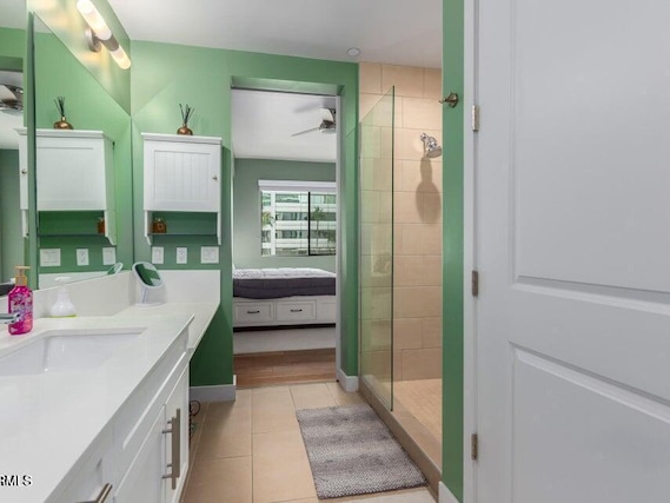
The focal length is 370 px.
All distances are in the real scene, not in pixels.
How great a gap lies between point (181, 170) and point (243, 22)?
3.50 ft

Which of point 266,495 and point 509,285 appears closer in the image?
point 509,285

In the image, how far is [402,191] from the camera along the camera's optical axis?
298 cm

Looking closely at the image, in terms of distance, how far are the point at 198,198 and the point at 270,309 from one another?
2.37 metres

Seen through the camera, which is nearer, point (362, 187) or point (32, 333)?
point (32, 333)

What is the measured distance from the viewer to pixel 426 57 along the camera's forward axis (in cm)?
288

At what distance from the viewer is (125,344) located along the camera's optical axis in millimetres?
1126

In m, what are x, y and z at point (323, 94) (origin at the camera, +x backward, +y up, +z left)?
(-3.12, 1.34, 0.10)

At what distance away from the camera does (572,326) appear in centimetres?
96

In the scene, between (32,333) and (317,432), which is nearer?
(32,333)

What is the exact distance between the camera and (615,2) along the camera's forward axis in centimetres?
84

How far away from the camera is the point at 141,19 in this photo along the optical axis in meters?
2.34

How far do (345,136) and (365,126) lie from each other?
0.88ft

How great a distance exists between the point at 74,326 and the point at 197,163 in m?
1.60

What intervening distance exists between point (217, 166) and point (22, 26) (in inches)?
52.5

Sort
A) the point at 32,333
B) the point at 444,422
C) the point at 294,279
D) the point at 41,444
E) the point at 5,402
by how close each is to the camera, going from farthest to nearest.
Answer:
the point at 294,279 > the point at 444,422 > the point at 32,333 > the point at 5,402 > the point at 41,444

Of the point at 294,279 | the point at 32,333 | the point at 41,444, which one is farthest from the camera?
the point at 294,279

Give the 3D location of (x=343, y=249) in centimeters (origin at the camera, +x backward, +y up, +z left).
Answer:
(-308, 2, -7)

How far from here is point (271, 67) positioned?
2.81m

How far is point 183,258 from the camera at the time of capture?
2.73m

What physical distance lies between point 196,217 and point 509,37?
231 cm

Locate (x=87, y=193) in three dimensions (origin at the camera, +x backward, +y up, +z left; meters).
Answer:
(-1.94, 0.31, 1.34)

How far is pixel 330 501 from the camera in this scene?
170 cm
